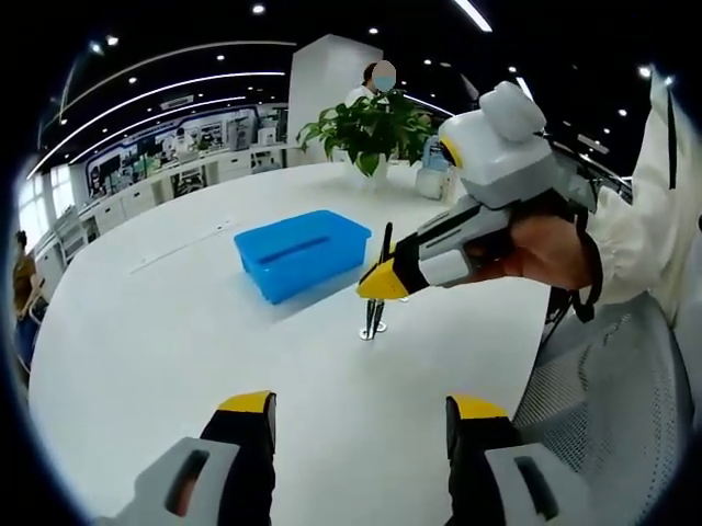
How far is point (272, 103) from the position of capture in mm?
3706

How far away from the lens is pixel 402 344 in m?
0.236

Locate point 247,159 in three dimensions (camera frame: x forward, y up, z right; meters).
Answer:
(2.048, 1.349, -1.275)

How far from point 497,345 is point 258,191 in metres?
0.760

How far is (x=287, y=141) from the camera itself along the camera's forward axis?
2736mm

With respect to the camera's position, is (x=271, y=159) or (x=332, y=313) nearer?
(x=332, y=313)

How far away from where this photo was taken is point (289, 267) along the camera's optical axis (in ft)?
0.834

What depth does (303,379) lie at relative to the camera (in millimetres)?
194

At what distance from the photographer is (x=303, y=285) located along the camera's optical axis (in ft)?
0.933

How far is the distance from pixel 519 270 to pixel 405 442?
0.173m

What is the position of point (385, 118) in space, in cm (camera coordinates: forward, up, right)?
(50.8, 44.0, 5.9)

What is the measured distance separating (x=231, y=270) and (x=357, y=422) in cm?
28.3

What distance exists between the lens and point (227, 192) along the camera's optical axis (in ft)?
2.197

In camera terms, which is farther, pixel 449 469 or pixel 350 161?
pixel 350 161

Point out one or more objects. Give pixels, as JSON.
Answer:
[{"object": "tweezers", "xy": [386, 241]}]

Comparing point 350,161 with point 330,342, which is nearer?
point 330,342

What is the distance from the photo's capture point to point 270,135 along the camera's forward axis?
250.6cm

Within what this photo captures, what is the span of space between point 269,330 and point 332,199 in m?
0.446
